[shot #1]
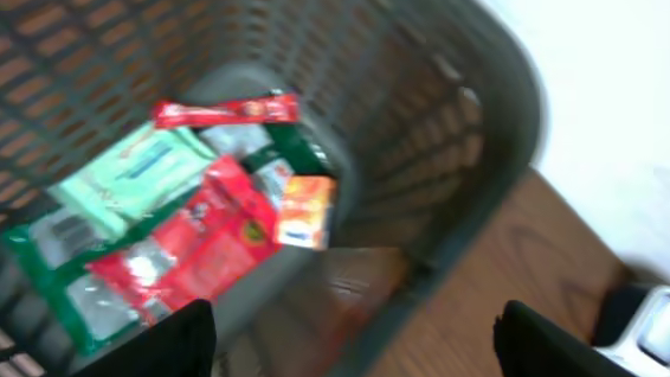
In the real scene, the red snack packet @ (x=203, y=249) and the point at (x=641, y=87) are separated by 47 cm, point to point.
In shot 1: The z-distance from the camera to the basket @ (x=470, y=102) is 27 cm.
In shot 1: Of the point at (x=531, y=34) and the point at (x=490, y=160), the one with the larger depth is the point at (x=531, y=34).
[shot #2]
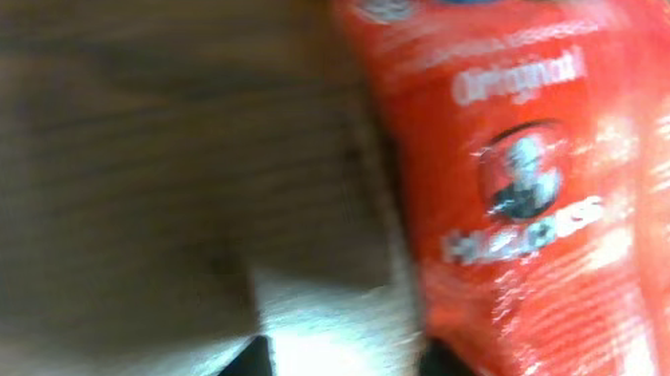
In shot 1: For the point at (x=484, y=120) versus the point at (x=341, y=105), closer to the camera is the point at (x=484, y=120).
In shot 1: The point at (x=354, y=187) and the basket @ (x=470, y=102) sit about 21 cm from each other.
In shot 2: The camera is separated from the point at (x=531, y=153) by 8 cm.
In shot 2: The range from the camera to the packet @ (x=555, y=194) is 8 cm.
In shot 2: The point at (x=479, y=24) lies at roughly 8 cm from the camera.
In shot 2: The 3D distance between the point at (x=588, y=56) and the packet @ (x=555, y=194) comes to 3 cm.
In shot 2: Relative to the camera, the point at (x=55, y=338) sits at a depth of 9 cm.
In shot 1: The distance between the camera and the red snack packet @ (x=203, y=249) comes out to 39 cm.
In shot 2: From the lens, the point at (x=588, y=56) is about 8 cm away.
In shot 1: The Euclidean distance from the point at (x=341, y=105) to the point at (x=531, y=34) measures 23 cm.
